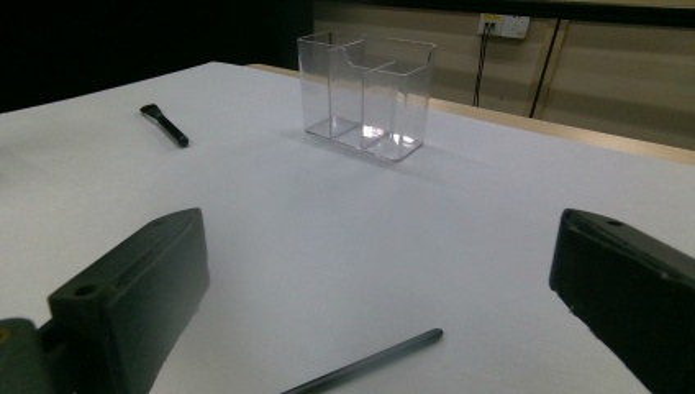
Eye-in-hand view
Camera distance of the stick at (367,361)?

Roughly 176 millimeters from the viewpoint.

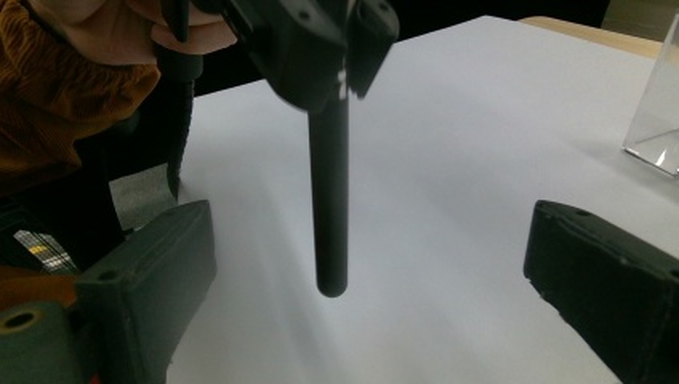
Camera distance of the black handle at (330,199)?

Roughly 107 millimeters from the viewpoint.

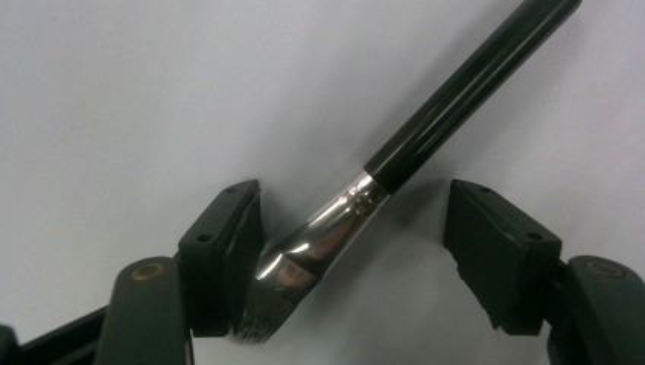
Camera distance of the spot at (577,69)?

Roughly 96 millimeters from the viewpoint.

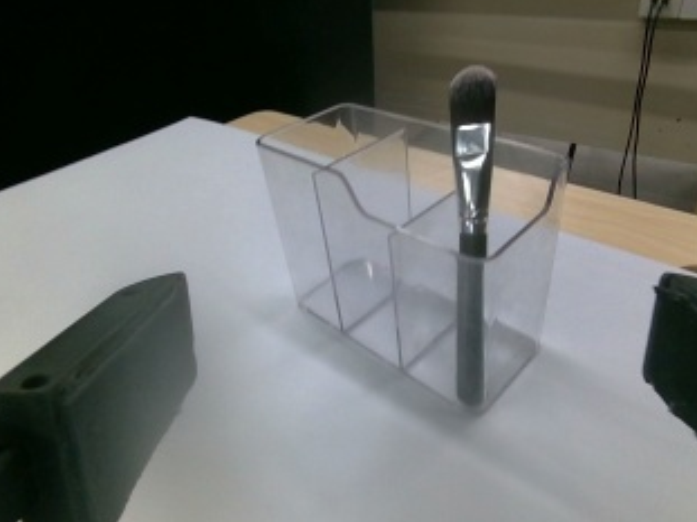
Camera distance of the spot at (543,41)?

Roughly 1259 millimeters from the viewpoint.

